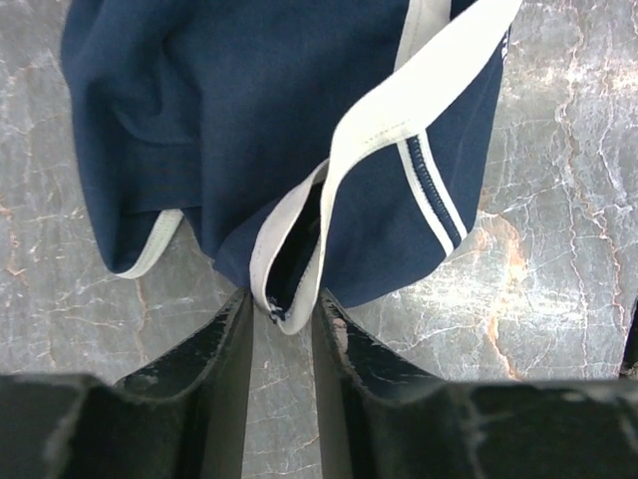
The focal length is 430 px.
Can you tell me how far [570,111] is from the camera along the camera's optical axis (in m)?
0.161

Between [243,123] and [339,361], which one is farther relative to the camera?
[243,123]

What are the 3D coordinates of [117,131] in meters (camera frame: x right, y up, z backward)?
(-0.074, 0.040, -0.153)

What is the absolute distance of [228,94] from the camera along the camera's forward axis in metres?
0.147

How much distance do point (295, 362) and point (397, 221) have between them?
0.285 ft

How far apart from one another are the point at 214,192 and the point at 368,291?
0.067 meters

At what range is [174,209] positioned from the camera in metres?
0.179

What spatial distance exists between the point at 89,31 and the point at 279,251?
0.309ft

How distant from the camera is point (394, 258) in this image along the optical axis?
144 mm

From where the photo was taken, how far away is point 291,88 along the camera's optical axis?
150 mm

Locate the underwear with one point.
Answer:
(256, 120)

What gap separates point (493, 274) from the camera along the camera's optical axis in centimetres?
17.4

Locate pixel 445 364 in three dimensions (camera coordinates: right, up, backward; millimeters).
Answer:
(52, -52, -182)

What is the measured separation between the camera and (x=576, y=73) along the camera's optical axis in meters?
0.159

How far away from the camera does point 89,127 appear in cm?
14.3

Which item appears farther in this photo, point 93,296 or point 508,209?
point 93,296

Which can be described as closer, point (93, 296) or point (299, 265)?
point (299, 265)

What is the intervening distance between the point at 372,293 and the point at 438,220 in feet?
0.117
